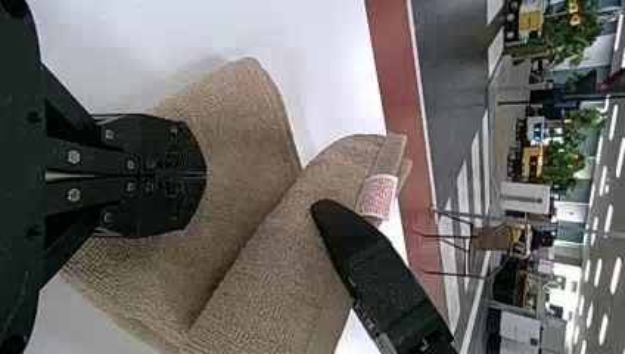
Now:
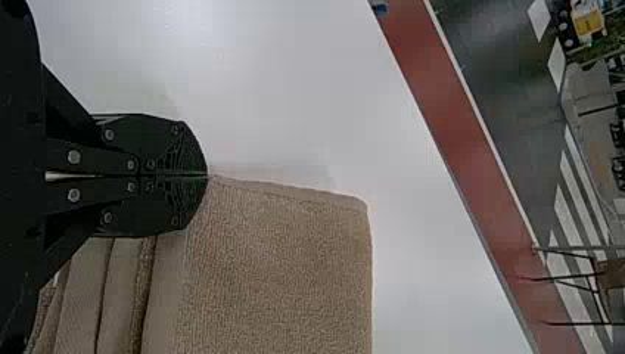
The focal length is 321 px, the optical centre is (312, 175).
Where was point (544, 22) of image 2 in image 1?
[497, 8]
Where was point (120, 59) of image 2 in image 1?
out of view
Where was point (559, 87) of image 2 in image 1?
[491, 74]
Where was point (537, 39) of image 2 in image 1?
[487, 22]
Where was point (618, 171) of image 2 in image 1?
[511, 160]
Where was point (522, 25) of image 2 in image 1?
[478, 3]
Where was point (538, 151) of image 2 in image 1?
[459, 127]
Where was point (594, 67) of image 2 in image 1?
[522, 63]
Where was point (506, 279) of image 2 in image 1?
[403, 232]
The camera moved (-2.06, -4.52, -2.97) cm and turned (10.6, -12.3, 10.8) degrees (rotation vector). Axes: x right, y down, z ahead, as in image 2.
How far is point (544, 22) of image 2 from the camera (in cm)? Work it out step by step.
In image 1: (497, 8)
Lens distortion: small
Corrected for the turn = (497, 8) rotated by (-10.6, 12.3, -10.8) degrees = (546, 21)
Disparity in x = 546 - 544 = 2 px, too small to triangulate
Estimated depth: about 614.7 cm
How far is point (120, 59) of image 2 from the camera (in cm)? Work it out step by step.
In image 1: out of view, so can't triangulate
Estimated depth: about 20.4 cm
